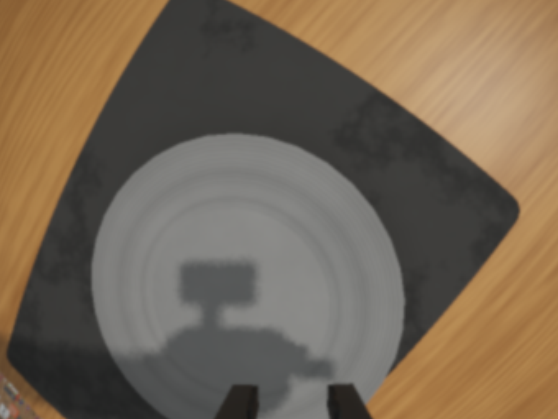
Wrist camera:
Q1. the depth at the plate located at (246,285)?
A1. 28 cm

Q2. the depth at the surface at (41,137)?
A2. 32 cm

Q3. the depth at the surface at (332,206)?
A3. 26 cm

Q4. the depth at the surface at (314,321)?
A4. 27 cm

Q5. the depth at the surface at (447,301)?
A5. 26 cm

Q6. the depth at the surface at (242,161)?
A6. 27 cm

